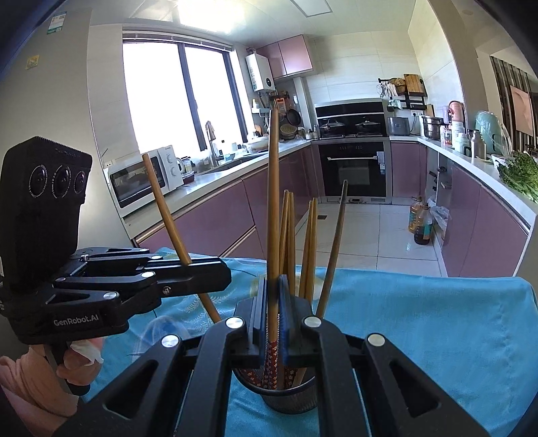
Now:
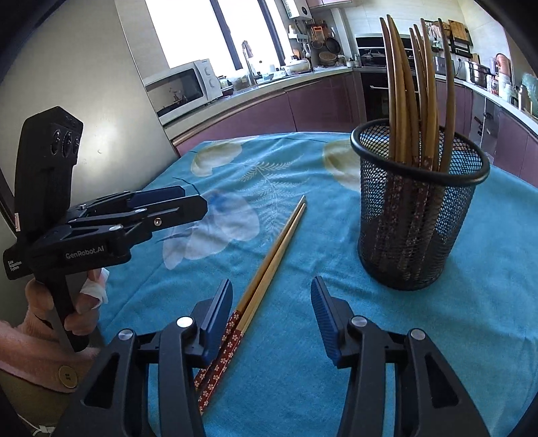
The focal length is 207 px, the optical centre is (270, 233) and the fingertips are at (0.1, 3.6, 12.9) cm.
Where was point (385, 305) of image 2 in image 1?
[273, 424]
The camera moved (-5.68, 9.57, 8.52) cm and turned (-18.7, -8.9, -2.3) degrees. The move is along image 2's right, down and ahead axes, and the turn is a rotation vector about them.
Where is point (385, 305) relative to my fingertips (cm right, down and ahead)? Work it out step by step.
In image 1: (273, 424)
Lens distortion: too large to triangulate
Depth by eye ≈ 12.3 cm
Right of the camera ≈ 8.1 cm
Down from the camera ≈ 5.1 cm
Offset = (right, down, depth) − fingertips = (8.1, 5.1, 12.3) − (0.1, 3.6, 12.9) = (8.0, 1.5, -0.6) cm
Is that point where the fingertips would close? no
